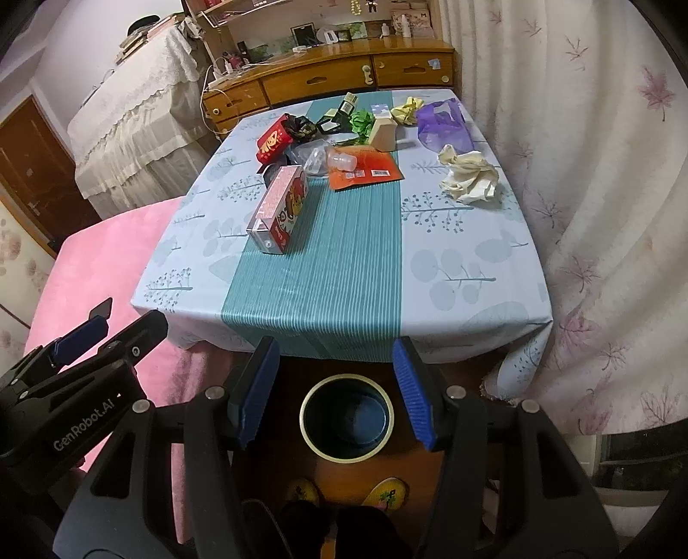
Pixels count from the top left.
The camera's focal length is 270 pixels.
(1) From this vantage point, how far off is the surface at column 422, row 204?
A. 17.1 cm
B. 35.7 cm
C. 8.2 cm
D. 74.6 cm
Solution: B. 35.7 cm
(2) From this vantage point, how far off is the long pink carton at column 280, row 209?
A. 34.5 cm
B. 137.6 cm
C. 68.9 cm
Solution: A. 34.5 cm
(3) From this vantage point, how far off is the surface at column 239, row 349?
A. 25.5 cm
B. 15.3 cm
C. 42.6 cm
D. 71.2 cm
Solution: C. 42.6 cm
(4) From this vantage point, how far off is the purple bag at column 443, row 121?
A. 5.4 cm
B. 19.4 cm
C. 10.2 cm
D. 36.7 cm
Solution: D. 36.7 cm
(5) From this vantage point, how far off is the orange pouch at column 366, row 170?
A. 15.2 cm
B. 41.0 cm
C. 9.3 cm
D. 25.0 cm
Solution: B. 41.0 cm
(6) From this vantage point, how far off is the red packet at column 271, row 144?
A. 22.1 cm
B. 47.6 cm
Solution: B. 47.6 cm
